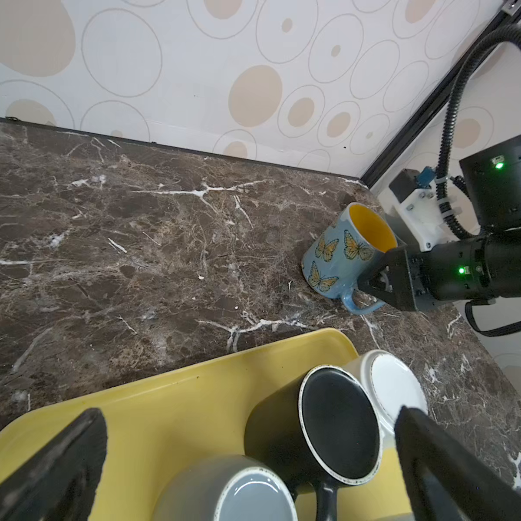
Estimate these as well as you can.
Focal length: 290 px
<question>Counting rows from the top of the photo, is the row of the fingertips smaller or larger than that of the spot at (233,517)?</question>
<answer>smaller</answer>
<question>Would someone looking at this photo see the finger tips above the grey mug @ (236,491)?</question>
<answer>yes</answer>
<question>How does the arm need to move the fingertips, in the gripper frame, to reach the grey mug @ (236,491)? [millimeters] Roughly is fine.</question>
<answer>left 8, down 95, forward 32</answer>
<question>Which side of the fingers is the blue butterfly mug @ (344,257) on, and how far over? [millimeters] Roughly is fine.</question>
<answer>right 127</answer>
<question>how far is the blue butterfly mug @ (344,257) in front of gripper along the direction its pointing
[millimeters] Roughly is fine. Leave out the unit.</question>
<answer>285</answer>
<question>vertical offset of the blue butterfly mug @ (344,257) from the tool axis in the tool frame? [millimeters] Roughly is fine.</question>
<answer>down 82</answer>
